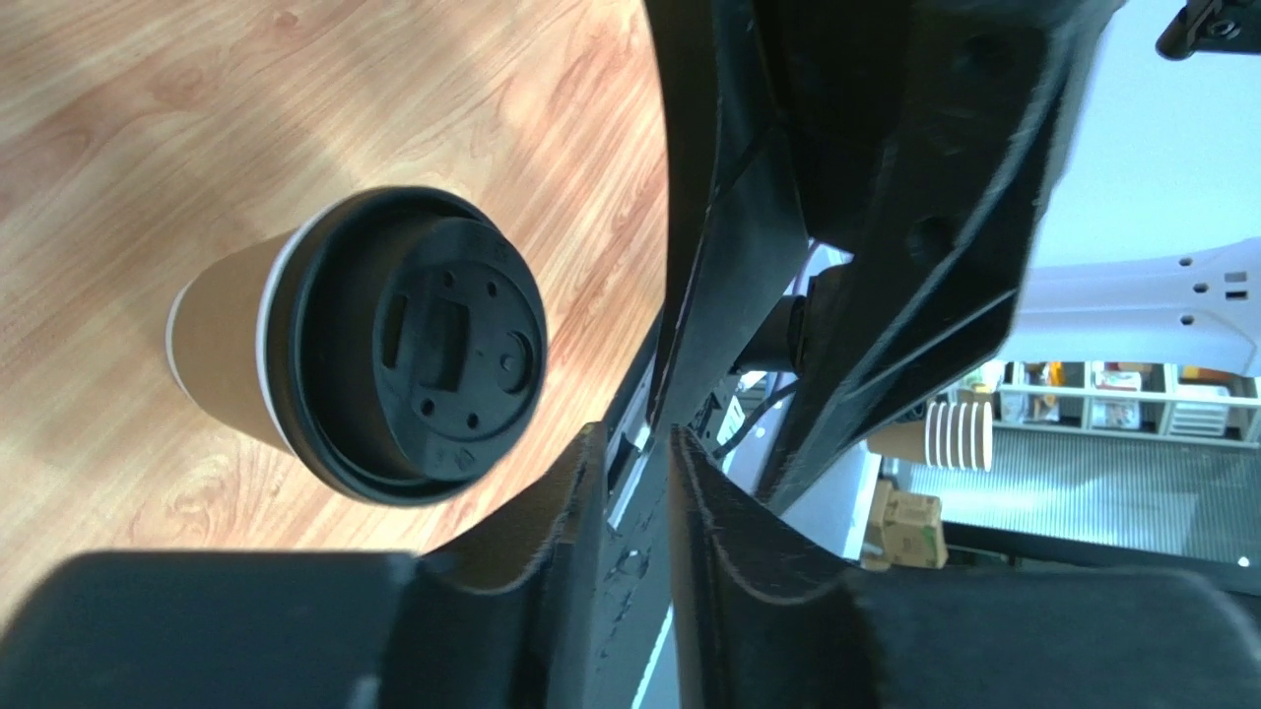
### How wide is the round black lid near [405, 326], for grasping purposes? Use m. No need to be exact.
about 0.08 m

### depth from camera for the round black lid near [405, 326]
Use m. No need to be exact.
about 0.16 m

